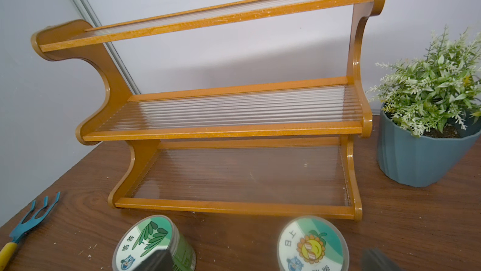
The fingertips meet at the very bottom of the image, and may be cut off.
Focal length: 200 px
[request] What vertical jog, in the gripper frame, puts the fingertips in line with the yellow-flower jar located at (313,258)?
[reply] Down: 13.1 centimetres.
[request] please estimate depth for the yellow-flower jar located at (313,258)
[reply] 24.1 centimetres.
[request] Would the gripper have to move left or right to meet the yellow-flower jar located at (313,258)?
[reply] Right.
